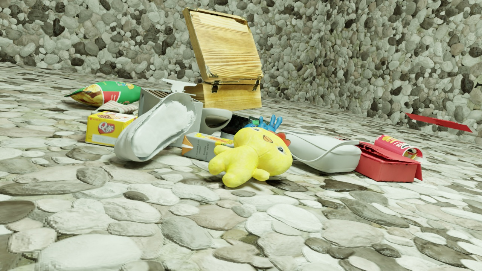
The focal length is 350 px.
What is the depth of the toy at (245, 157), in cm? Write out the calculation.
Edges: (208, 168), (289, 150)
True size across the line of sight ≈ 17.0 cm
Size in pixels = √((289 - 208)² + (168 - 150)²) = 83 px
Distance from the camera = focal length · true size / size in pixels = 350 · 17.0 / 83 = 71.7 cm
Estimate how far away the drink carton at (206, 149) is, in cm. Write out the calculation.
Edges: (184, 136), (232, 147)
True size across the line of sight ≈ 11.5 cm
Size in pixels = √((232 - 184)² + (147 - 136)²) = 49 px
Distance from the camera = focal length · true size / size in pixels = 350 · 11.5 / 49 = 82.1 cm
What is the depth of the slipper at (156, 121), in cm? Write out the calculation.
Edges: (117, 157), (193, 102)
True size across the line of sight ≈ 20.1 cm
Size in pixels = √((193 - 117)² + (157 - 102)²) = 94 px
Distance from the camera = focal length · true size / size in pixels = 350 · 20.1 / 94 = 74.8 cm
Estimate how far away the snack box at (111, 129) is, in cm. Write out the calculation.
Edges: (87, 117), (136, 117)
True size across the line of sight ≈ 11.4 cm
Size in pixels = 136 - 87 = 49 px
Distance from the camera = focal length · true size / size in pixels = 350 · 11.4 / 49 = 81.4 cm
